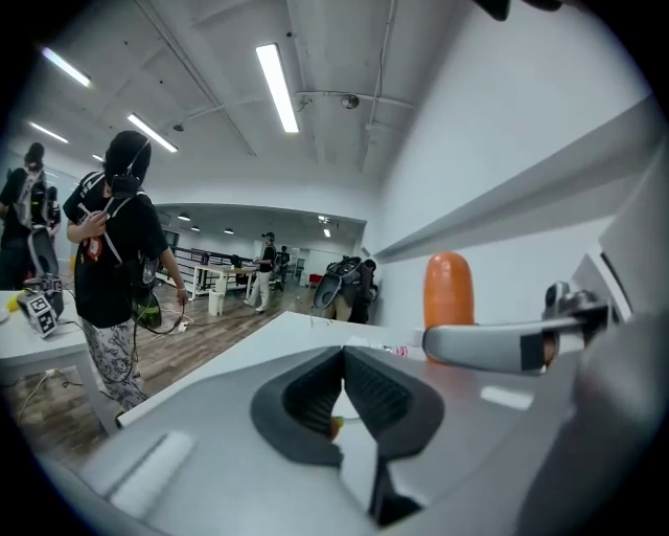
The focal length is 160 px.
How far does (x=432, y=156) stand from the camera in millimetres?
948

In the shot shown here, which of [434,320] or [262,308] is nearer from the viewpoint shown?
[434,320]

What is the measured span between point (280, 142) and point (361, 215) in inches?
81.57

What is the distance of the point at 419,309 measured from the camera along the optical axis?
1165 millimetres

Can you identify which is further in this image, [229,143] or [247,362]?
[229,143]

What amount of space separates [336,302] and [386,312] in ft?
2.240

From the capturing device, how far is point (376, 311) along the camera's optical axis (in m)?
2.290

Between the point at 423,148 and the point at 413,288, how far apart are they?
126.5 cm

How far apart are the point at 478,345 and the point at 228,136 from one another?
402.1 cm

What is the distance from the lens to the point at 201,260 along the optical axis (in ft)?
9.263

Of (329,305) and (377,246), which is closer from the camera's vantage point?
(329,305)

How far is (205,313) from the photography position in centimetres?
207.2

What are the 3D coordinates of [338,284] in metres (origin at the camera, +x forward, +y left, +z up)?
(1.646, 0.000, -0.163)

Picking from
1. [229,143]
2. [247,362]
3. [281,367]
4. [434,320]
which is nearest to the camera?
[281,367]

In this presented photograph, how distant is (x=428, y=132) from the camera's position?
3.252 ft

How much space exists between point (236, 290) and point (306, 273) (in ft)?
6.670

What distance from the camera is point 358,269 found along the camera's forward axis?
1.784 metres

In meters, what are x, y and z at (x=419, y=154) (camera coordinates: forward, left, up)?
(1.168, -0.746, 1.048)

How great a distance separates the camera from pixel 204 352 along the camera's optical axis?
3.986 ft

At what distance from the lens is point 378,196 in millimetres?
2800

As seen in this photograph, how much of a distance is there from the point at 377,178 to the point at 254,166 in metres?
2.560

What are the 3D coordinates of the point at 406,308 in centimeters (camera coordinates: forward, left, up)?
(140.1, -64.0, -37.4)

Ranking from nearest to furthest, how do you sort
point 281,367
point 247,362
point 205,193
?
point 281,367
point 247,362
point 205,193
